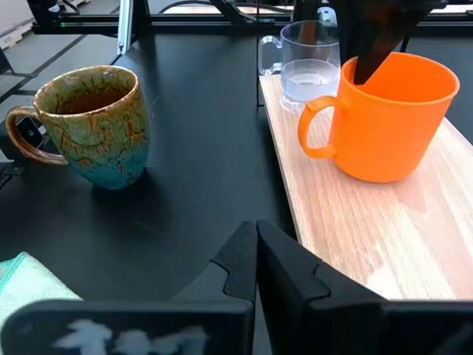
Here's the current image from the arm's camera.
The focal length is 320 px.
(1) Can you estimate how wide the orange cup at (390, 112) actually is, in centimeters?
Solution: ~8.2 centimeters
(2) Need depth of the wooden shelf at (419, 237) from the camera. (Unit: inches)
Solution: ~10.0 inches
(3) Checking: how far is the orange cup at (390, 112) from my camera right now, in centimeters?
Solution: ~23.0 centimeters
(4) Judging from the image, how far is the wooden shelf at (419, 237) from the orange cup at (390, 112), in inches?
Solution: ~4.1 inches
